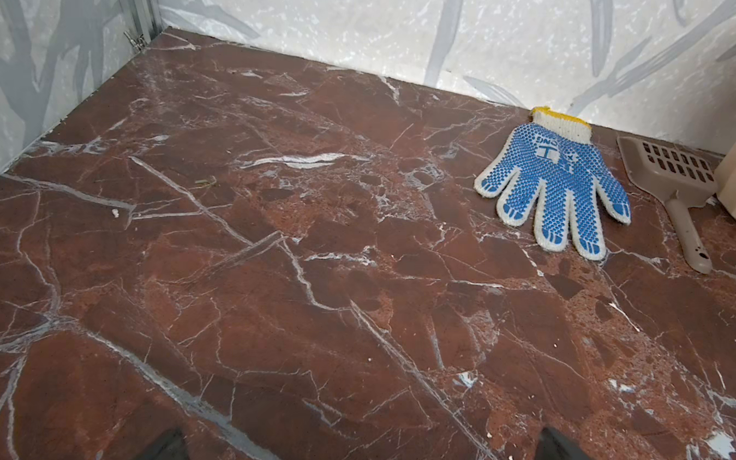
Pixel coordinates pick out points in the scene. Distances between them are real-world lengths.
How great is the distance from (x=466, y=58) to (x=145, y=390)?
0.49m

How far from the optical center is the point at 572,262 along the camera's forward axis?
0.33 m

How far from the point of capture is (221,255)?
271 mm

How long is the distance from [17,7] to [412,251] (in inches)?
16.63

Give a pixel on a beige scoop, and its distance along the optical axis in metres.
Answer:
(672, 178), 0.401 metres

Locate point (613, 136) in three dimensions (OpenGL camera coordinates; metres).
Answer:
(0.318, 0.113, -0.483)

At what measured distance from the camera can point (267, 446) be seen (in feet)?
0.65

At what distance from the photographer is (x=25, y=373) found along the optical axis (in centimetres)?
20.0

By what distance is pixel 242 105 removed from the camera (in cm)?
39.3

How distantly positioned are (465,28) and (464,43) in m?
0.02

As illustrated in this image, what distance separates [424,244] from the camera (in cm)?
31.2

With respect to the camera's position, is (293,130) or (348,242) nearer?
(348,242)

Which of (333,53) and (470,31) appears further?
(333,53)

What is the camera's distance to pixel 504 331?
270 mm

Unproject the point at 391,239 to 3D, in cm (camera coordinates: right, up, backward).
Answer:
(2.0, -0.8, -30.9)

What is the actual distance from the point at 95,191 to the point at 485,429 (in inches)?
12.91

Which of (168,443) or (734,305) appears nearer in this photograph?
(168,443)

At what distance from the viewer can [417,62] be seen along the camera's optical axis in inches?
19.96

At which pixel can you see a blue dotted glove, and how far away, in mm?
[555, 184], 386 mm
